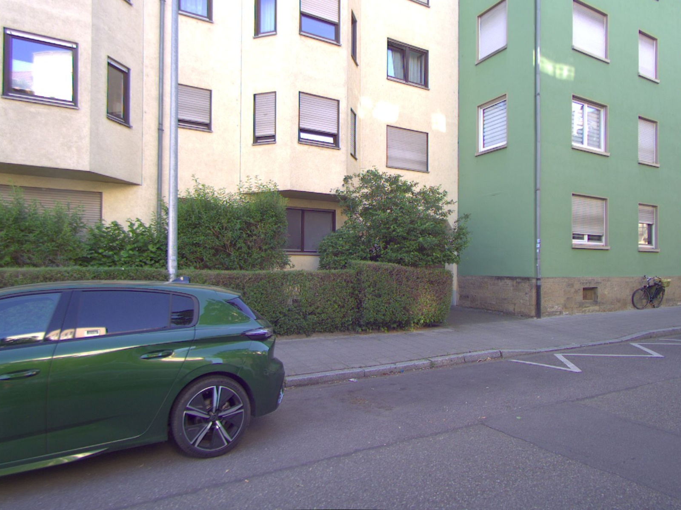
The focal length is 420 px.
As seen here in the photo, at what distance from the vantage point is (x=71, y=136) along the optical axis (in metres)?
8.39

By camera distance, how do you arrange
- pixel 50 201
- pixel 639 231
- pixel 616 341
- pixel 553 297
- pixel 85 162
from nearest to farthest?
pixel 50 201, pixel 85 162, pixel 616 341, pixel 553 297, pixel 639 231

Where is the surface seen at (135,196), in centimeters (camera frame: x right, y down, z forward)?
(-482, -132, 985)

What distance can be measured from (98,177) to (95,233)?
212cm

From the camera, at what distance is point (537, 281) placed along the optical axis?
40.0 ft

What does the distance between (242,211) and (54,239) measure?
11.5 ft

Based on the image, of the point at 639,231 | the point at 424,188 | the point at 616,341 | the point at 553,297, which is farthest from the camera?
the point at 639,231

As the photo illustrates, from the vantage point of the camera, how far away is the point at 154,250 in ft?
27.0

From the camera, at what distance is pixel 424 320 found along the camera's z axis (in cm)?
998

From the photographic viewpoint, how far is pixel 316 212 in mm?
12251

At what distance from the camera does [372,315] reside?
899cm

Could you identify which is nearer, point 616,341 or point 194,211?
point 194,211

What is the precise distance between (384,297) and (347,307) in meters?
0.96

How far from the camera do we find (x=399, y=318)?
30.8ft

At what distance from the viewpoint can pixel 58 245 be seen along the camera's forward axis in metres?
7.46

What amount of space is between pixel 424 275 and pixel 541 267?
4838 mm

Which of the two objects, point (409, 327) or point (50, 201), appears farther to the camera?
point (409, 327)

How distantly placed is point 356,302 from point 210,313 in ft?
18.9

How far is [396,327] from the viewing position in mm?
9590

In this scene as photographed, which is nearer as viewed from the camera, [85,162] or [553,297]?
[85,162]

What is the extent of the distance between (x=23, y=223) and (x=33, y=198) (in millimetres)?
2062

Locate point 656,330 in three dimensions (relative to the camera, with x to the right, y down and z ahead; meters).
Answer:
(7.96, 1.83, 10.56)

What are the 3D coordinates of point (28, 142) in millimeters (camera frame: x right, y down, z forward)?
(-6003, -2079, 8068)
